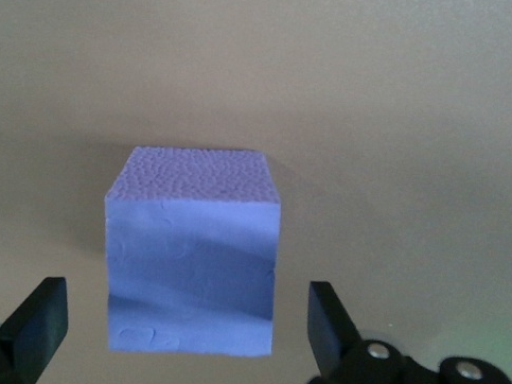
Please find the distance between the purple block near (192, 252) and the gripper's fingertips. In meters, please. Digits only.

0.038

